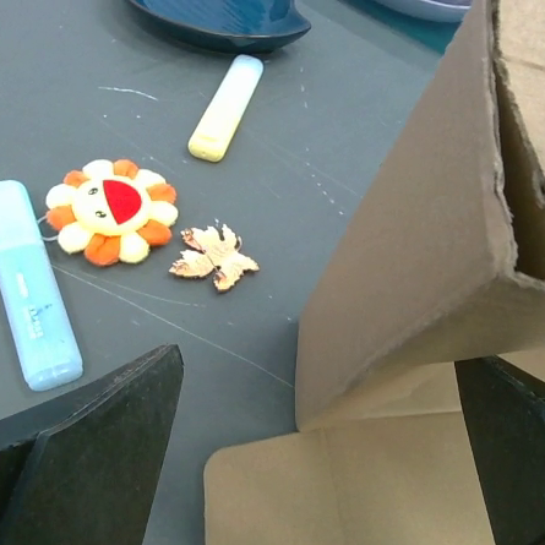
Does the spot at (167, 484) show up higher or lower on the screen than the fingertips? Lower
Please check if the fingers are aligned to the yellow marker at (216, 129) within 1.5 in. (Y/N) N
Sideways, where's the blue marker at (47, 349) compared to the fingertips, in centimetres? Left 11.9 cm
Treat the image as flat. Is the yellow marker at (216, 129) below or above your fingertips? Above
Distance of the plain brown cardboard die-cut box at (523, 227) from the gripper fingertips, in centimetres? 8.3 cm
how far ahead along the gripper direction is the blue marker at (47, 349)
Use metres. 0.034 m
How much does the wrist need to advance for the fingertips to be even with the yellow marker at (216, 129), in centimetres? 20.3 cm
